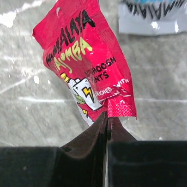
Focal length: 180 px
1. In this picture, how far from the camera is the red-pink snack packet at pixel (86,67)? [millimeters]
Close to 129mm.
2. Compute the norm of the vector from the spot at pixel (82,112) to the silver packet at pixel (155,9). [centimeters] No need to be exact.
14cm
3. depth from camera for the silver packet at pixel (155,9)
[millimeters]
It's roughly 195mm from the lens.
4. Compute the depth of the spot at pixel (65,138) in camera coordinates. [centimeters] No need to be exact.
The spot at pixel (65,138) sits about 24cm away.
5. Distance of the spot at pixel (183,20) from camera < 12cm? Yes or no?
no
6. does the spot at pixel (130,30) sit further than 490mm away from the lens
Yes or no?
no
